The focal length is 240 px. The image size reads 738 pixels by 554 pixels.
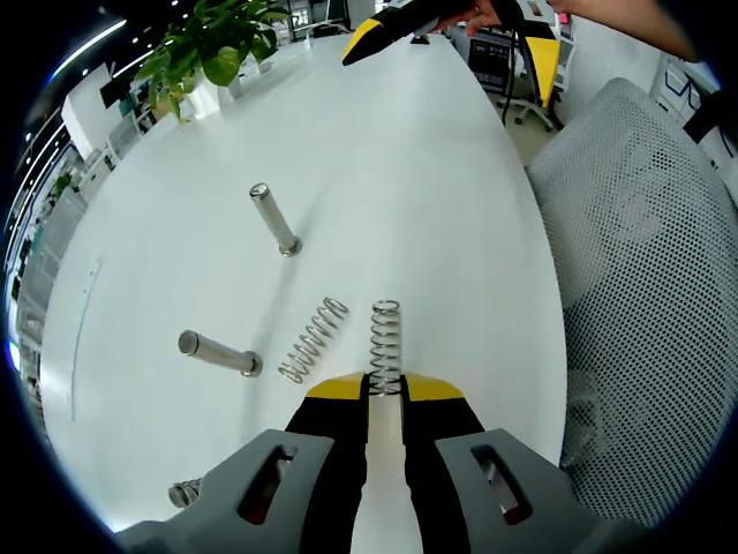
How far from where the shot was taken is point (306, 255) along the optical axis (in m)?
0.164

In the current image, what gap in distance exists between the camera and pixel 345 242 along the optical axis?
0.167 metres

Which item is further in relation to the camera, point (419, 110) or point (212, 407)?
point (419, 110)

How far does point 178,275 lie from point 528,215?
0.308 meters

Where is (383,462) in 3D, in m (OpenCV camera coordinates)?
(0.002, 0.101, 0.100)

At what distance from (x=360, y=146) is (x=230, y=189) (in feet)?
0.468

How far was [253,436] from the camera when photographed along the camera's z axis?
10.5cm

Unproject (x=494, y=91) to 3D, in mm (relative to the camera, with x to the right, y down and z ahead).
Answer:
(1263, -1962, 1930)

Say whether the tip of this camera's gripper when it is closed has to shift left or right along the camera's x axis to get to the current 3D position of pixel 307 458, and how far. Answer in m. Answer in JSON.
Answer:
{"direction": "left", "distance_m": 0.022}

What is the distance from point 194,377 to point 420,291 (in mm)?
167

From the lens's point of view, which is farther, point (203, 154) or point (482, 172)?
point (203, 154)

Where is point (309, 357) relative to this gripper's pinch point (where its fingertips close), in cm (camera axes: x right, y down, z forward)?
(-4.3, -0.9, 1.5)

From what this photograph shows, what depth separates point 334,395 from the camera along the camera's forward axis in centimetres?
8.5

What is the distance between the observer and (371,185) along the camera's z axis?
7.66 inches

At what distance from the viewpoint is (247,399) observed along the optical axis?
117 millimetres

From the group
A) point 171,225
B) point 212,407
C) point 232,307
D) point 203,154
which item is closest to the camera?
point 212,407

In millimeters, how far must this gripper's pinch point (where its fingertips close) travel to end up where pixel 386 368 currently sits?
10

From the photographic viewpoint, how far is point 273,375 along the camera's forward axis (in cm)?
12.5

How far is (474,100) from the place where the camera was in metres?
0.292

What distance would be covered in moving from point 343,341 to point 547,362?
12.8cm

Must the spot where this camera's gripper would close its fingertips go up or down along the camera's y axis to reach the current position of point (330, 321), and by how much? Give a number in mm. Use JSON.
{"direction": "up", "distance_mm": 29}

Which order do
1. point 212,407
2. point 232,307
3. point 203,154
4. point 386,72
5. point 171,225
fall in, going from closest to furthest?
point 212,407
point 232,307
point 171,225
point 203,154
point 386,72

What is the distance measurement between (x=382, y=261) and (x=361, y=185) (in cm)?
7.7

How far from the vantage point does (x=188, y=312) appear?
14.6cm

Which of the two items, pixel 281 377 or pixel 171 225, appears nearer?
pixel 281 377

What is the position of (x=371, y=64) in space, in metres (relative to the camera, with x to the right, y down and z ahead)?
(-0.017, -0.484, 0.422)

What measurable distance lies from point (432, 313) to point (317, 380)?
77 mm
